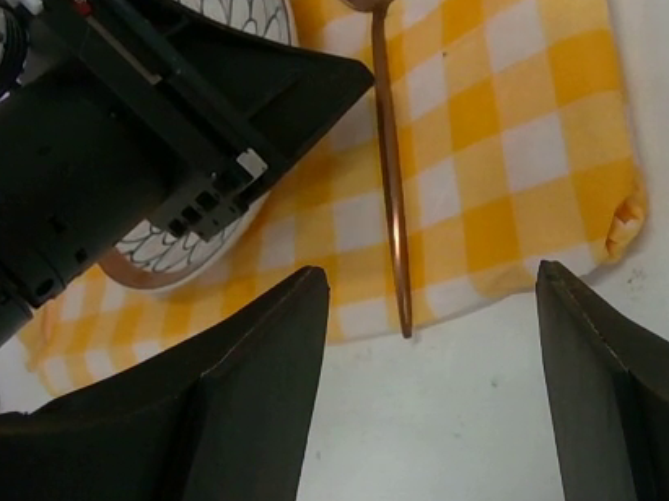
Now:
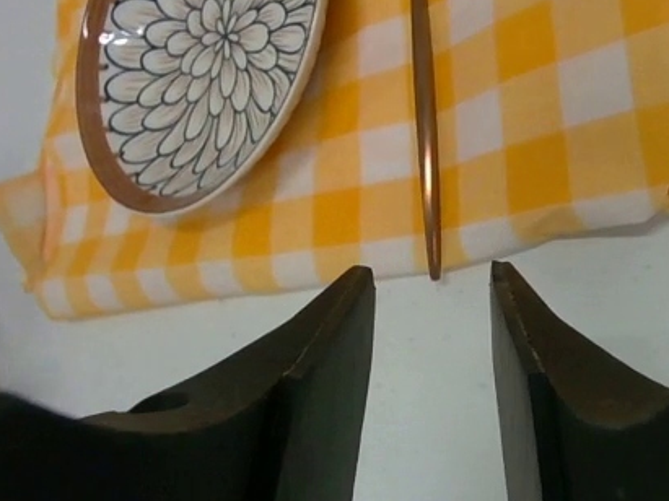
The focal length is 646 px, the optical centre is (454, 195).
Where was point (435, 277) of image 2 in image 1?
[407, 335]
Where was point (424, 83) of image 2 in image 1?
[388, 156]
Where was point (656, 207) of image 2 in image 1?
[597, 260]
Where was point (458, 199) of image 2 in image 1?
[423, 261]
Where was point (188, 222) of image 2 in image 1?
[179, 295]
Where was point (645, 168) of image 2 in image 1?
[583, 225]
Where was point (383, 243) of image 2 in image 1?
[358, 305]
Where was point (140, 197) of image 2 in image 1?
[135, 274]
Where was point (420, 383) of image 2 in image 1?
[400, 436]
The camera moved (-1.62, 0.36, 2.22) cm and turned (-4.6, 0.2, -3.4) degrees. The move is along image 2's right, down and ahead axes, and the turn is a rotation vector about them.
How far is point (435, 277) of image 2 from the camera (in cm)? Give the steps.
In image 1: (407, 335)
Lens distortion: small
With the camera's turn undone = (407, 335) rotated by (4.6, -0.2, 3.4) degrees = (399, 279)
Parallax in x = 399 − 435 = -36 px
Pixels from centre = 399 − 454 = -55 px
Depth = (focal length × move right − pixels from centre × move ahead) ÷ parallax = (646 × (-1.62) − (-55) × 2.22) ÷ (-36) = (-1046.52 − (-122.1)) ÷ (-36) = -924.42 ÷ (-36) = 25.7 cm
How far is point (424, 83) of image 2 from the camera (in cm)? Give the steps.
In image 1: (388, 156)
Lens distortion: small
With the camera's turn undone = (388, 156) rotated by (4.6, -0.2, 3.4) degrees = (389, 100)
Parallax in x = 389 − 424 = -35 px
Pixels from centre = 389 − 454 = -65 px
Depth = (focal length × move right − pixels from centre × move ahead) ÷ parallax = (646 × (-1.62) − (-65) × 2.22) ÷ (-35) = (-1046.52 − (-144.3)) ÷ (-35) = -902.22 ÷ (-35) = 25.8 cm
